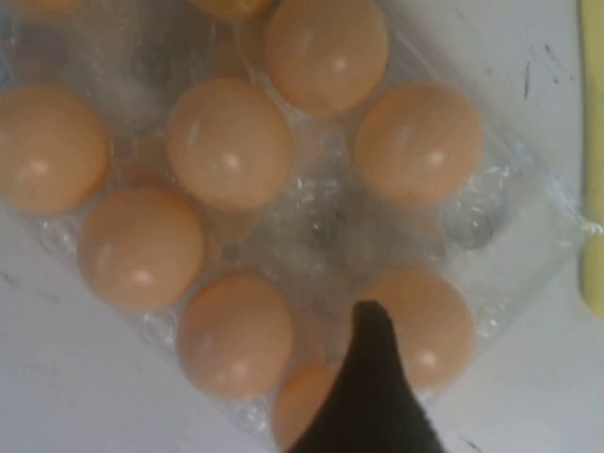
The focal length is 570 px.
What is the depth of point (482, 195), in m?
0.247
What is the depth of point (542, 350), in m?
0.258
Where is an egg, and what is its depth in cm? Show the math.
Location: (418, 143)
Endpoints: (384, 196), (455, 90)
Size in the image = √((455 − 384)² + (196 − 90)²) = 128 px
Physical size ≈ 4.3 cm
Depth = focal length × physical size ÷ size in the image = 570 × 4.3 ÷ 128 = 19.1 cm
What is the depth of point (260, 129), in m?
0.189
